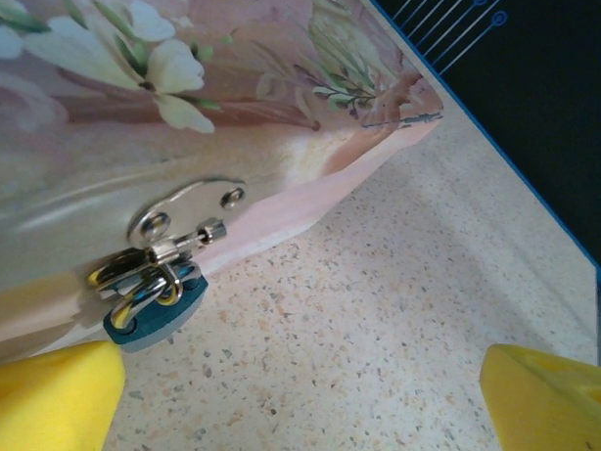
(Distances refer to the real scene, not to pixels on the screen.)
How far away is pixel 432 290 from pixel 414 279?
0.015m

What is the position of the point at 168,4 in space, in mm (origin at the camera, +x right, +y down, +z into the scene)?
(-26, -44, 74)

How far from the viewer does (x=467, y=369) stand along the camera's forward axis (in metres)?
0.209

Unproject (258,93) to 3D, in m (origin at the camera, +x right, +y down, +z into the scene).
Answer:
(-0.008, -0.026, 0.076)

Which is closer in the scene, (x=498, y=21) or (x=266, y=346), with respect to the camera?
(x=266, y=346)

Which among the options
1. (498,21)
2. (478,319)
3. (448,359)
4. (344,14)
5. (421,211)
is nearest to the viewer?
(344,14)

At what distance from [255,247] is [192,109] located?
0.094 meters

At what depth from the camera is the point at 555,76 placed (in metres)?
0.479

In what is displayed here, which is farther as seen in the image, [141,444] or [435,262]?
[435,262]

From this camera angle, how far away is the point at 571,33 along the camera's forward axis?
45.8 centimetres

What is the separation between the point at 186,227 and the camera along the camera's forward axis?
0.230ft

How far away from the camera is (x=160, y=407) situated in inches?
4.43

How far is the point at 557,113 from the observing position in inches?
19.26

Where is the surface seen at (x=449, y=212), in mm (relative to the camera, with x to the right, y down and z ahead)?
(118, -10, 303)

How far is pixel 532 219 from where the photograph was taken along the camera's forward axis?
419 millimetres

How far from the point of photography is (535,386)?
0.242 ft

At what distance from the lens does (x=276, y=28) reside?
0.096 meters

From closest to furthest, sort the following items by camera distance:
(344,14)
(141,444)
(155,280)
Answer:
(155,280) → (141,444) → (344,14)

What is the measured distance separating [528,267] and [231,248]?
309 millimetres

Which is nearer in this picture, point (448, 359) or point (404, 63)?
point (404, 63)

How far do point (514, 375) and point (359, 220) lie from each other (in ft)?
0.487

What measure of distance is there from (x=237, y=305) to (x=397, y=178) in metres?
0.179
